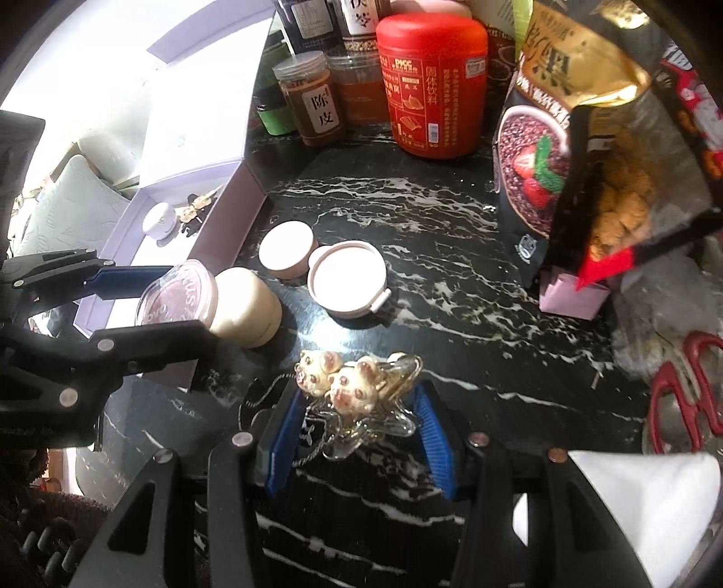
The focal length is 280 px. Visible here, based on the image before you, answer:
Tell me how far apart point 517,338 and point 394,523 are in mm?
160

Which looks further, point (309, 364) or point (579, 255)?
point (579, 255)

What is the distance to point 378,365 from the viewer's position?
0.364ft

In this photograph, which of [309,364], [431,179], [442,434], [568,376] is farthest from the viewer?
[431,179]

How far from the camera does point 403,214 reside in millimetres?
238

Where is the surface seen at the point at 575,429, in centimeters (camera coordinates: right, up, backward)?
(16.0, -8.6, -14.5)

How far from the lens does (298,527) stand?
0.160 metres

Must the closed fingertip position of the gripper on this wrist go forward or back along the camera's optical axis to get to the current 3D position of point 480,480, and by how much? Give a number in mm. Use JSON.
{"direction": "back", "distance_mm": 72}

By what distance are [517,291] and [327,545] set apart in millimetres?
243

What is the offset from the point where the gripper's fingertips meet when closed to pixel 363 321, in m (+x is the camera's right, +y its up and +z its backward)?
(0.002, 0.031, -0.080)

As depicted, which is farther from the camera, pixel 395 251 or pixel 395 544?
pixel 395 251

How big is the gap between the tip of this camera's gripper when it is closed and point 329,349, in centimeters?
8.1

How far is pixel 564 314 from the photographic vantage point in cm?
17.5

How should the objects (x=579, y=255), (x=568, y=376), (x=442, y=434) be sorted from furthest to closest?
(x=568, y=376) > (x=579, y=255) > (x=442, y=434)

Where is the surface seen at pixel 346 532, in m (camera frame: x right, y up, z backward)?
(-0.009, -0.157, -0.154)

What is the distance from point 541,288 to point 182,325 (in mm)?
233

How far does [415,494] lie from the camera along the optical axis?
0.157 metres

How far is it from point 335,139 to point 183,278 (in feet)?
0.891

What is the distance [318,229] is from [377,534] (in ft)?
0.852

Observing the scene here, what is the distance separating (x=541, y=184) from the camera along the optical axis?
12.4 cm

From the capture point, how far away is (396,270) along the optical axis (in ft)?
0.720

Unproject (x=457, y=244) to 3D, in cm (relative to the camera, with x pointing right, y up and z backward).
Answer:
(8.3, 5.8, -21.7)

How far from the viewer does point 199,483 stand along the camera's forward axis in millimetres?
59

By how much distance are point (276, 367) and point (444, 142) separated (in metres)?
0.259

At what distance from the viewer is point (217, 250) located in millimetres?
229

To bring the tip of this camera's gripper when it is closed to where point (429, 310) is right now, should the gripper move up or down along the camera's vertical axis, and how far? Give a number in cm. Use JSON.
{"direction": "up", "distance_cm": 3.9}

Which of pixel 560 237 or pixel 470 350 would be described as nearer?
pixel 560 237
